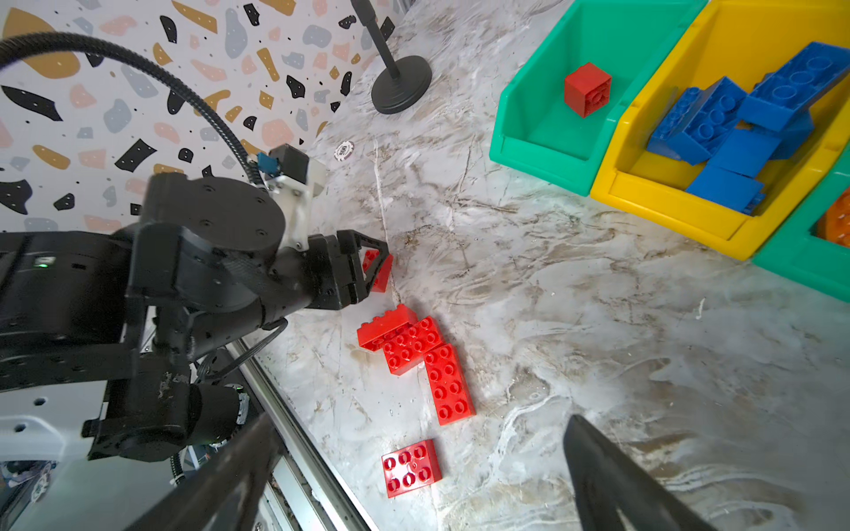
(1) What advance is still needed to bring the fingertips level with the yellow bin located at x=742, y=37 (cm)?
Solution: 25.2 centimetres
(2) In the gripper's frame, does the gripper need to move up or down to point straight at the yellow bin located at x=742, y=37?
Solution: up
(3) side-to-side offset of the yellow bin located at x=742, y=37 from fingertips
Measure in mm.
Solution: right 279 millimetres
